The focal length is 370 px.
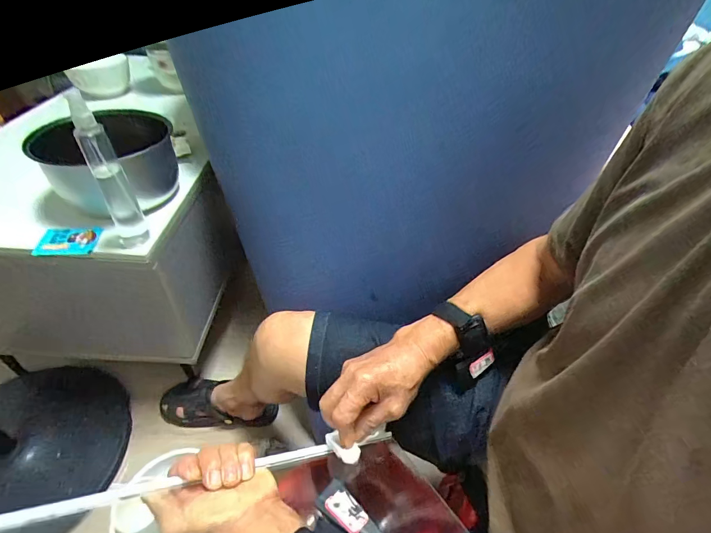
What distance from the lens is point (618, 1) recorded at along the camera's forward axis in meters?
0.437

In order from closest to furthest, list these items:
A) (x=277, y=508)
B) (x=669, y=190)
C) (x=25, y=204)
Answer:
1. (x=669, y=190)
2. (x=277, y=508)
3. (x=25, y=204)

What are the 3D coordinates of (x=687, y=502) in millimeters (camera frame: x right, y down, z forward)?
(147, 105, 162)

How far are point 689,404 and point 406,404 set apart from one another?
25.6cm

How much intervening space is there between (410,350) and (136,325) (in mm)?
557

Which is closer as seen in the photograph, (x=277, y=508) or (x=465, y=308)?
(x=277, y=508)

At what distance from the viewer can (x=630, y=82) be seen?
18.91 inches

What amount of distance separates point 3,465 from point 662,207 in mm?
1038

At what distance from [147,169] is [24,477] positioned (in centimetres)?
64.1

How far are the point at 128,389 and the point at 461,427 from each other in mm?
801

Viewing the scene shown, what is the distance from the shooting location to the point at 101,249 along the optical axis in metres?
0.539

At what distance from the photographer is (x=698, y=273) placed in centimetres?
17.7

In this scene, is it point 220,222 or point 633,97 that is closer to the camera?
point 633,97

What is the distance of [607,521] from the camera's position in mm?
221

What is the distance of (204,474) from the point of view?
1.145ft

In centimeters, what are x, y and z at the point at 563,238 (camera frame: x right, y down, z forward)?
(19.6, -2.6, 34.6)

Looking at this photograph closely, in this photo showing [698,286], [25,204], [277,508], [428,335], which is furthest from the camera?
[25,204]

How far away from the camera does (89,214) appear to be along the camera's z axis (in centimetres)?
57.5

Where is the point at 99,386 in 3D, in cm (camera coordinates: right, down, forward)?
(-59.2, 27.8, 84.5)

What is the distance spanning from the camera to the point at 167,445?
0.793 meters

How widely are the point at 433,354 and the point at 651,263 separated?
24.2cm

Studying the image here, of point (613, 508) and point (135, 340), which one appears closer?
point (613, 508)

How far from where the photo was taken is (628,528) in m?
0.204
